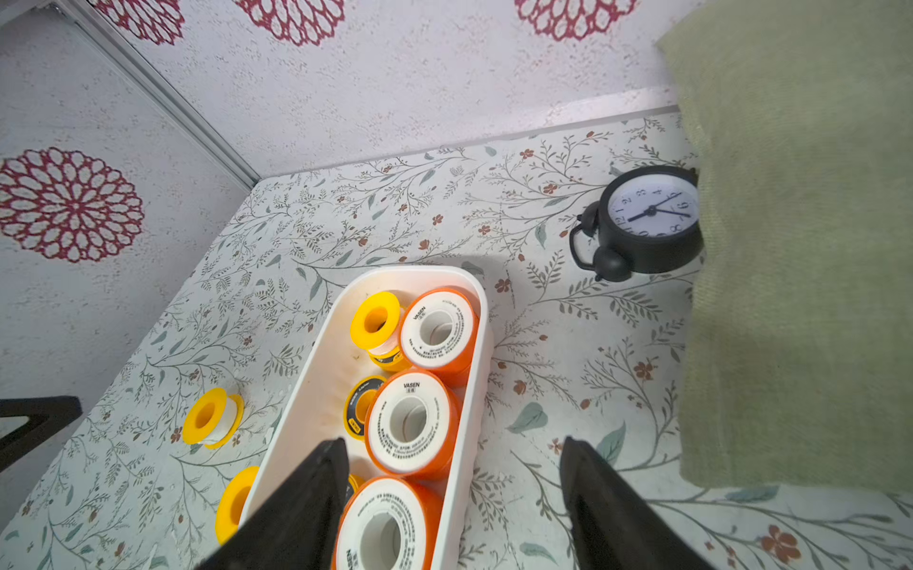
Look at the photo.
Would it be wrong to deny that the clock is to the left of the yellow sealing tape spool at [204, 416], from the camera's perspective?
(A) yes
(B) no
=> B
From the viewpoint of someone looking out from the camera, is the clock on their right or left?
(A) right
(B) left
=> A
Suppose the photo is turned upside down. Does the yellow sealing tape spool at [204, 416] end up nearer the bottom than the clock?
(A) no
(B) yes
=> A
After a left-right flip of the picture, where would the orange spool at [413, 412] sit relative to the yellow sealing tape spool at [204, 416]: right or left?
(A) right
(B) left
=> B
